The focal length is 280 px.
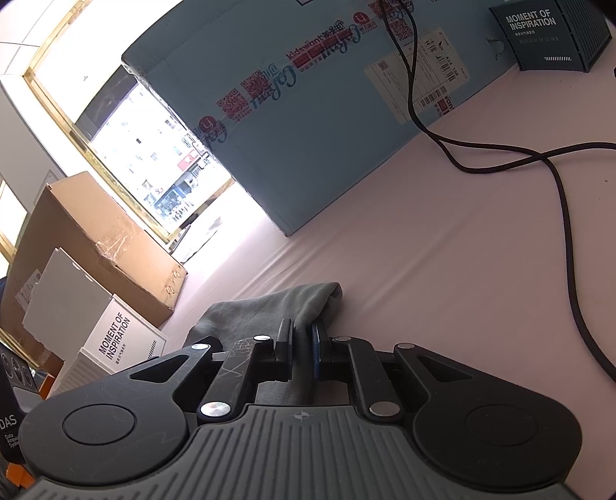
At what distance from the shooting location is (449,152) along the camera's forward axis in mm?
215

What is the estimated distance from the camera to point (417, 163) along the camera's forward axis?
0.792ft

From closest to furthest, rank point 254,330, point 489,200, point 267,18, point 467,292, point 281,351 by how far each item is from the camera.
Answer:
1. point 281,351
2. point 467,292
3. point 489,200
4. point 254,330
5. point 267,18

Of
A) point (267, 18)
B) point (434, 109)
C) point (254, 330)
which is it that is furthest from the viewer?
point (434, 109)

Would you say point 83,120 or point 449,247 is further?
point 83,120

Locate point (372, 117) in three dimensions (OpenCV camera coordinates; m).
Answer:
(0.077, -0.146, 0.268)

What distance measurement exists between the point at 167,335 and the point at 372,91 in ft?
1.285

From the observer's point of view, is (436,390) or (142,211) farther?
(142,211)

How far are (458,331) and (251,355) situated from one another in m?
0.090

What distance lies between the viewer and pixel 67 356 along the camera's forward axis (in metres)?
0.338

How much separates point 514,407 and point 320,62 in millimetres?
299

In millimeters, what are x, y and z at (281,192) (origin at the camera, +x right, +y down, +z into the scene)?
(-18, -66, 289)

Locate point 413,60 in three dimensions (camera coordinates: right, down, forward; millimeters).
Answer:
(121, -209, 233)

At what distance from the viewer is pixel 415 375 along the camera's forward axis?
6.8 cm

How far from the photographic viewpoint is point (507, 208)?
0.134 metres

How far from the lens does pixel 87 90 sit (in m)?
2.261

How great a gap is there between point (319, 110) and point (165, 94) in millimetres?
155

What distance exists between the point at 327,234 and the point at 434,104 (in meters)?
0.199

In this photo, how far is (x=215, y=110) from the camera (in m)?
0.243

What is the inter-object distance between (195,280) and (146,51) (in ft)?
1.124

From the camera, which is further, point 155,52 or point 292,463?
point 155,52

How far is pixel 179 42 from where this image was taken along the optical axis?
205 millimetres

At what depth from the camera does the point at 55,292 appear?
0.288 m
